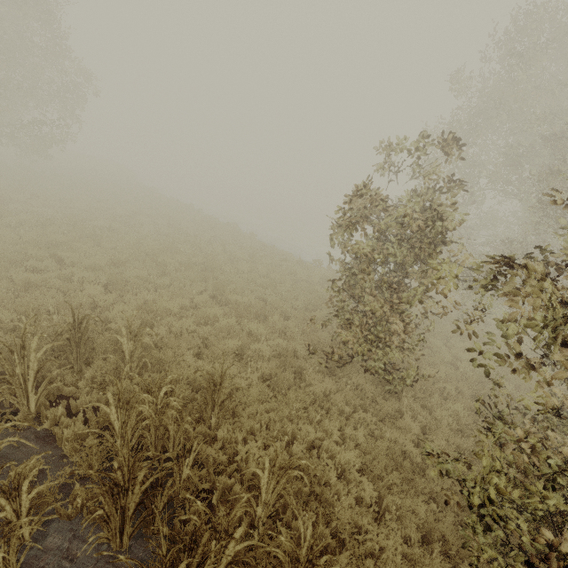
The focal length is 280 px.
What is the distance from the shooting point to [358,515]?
4.49m

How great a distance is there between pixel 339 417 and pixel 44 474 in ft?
17.3

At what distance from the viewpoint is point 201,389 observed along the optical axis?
6.39 m

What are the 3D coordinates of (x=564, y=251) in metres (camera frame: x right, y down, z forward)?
(3.08, -0.35, 3.11)

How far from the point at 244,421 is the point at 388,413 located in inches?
144

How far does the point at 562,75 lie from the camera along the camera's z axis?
1315 centimetres

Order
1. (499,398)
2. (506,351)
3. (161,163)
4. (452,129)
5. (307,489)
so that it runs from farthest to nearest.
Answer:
1. (161,163)
2. (452,129)
3. (506,351)
4. (307,489)
5. (499,398)

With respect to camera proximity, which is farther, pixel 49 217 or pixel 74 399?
pixel 49 217

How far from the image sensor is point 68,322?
5641mm

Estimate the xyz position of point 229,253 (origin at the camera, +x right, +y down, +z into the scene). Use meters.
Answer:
(-2.85, -1.60, 14.80)

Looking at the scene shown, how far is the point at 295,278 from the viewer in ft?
45.6

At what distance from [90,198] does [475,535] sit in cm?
2307

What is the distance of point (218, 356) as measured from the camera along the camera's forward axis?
6.91 metres

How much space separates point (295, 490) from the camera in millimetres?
4652

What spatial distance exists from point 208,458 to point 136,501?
1.36 meters

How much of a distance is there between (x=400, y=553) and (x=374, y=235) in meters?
5.34

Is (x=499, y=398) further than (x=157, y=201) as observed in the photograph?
No

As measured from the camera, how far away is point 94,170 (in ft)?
97.5

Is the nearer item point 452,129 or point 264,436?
point 264,436

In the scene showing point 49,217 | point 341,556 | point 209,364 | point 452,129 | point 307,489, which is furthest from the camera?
point 452,129

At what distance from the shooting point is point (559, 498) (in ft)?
9.64

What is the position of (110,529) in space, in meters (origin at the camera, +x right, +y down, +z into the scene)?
(-2.18, 3.08, 3.56)
